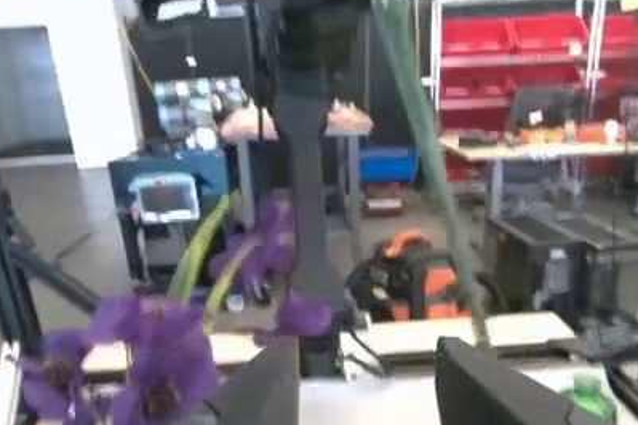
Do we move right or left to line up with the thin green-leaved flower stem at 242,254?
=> left
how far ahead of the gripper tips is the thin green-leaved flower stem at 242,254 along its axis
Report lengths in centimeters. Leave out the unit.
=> 11.7
